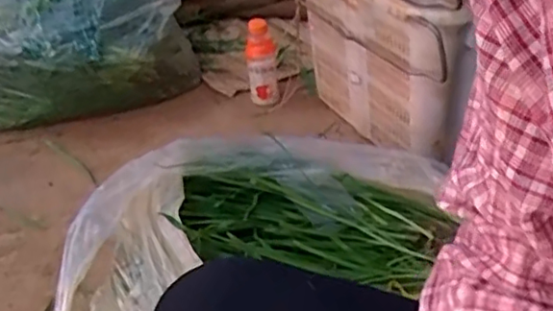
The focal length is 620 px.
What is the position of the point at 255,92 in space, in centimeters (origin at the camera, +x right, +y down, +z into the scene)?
(-4.7, -14.0, 138.7)

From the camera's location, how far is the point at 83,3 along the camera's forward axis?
133.6 centimetres

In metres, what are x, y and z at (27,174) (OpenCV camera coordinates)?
(-0.494, 0.037, 1.254)

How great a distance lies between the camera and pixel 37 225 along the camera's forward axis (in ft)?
3.85

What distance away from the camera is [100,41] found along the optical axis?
1253mm

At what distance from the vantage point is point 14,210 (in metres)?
1.18

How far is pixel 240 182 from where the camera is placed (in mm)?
889

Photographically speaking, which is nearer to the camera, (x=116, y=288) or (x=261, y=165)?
(x=116, y=288)

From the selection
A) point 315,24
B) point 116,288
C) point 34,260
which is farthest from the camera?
point 315,24

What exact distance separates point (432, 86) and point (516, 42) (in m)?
0.78

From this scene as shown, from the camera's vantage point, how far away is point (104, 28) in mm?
1264

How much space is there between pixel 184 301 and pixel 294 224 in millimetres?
412

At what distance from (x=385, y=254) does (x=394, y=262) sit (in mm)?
18

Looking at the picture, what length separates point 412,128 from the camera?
1.10 metres

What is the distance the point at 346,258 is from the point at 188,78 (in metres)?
0.78

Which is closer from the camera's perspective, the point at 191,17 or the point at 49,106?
the point at 49,106

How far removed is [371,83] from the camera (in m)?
1.13

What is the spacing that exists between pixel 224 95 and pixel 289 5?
44.2cm

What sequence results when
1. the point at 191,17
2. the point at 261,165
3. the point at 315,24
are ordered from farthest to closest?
the point at 191,17
the point at 315,24
the point at 261,165

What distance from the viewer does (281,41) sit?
1369 millimetres

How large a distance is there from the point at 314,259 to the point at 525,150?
552 millimetres

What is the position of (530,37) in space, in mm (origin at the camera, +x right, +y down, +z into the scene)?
(106, -49, 258)

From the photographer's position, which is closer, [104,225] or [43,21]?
[104,225]
